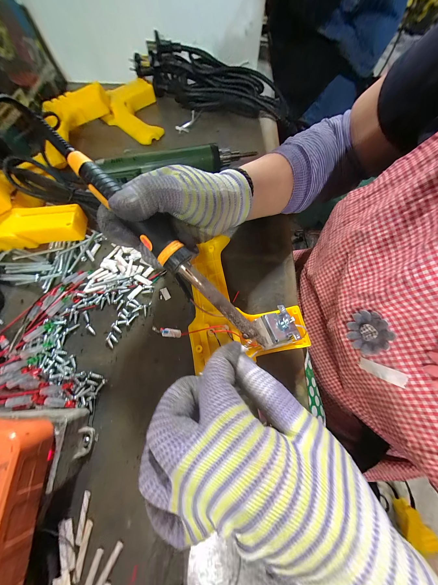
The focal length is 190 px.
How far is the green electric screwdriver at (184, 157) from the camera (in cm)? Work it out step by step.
Edges: (103, 170), (256, 151)
Actual size parallel to the image plane ~ 24.4 cm
Size in the image = sqrt((256 - 103)**2 + (170 - 151)**2) = 154 px
Distance = focal length * actual size / size in the image = 190 * 24.4 / 154 = 30.1 cm
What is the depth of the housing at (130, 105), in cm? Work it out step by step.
Edges: (140, 78), (141, 144)
Actual size parallel to the image plane ~ 13.0 cm
Size in the image = sqrt((141 - 140)**2 + (144 - 78)**2) = 66 px
Distance = focal length * actual size / size in the image = 190 * 13.0 / 66 = 37.4 cm
